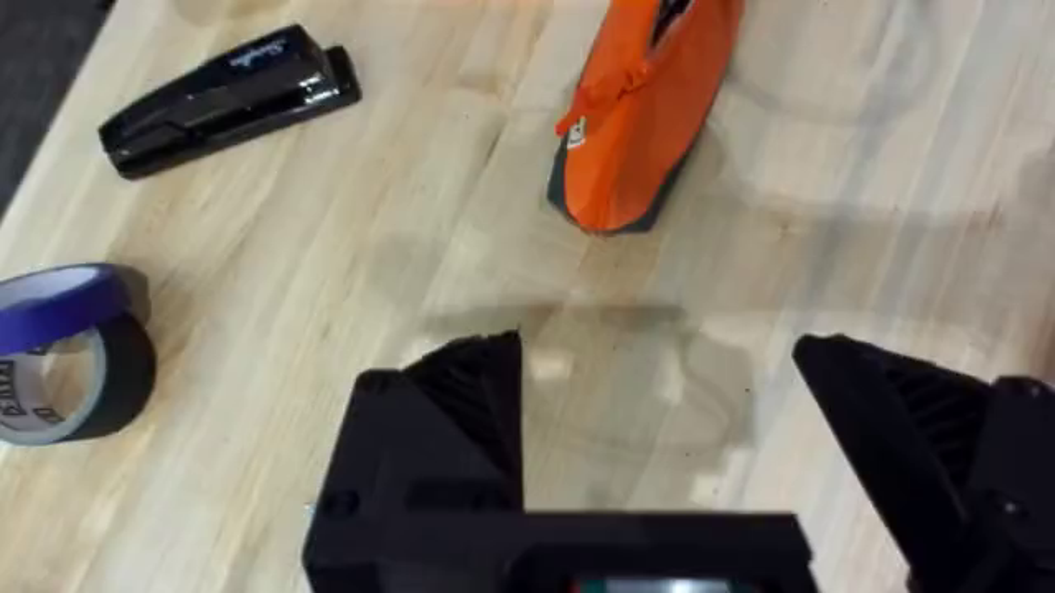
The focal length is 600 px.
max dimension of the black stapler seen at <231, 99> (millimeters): 175
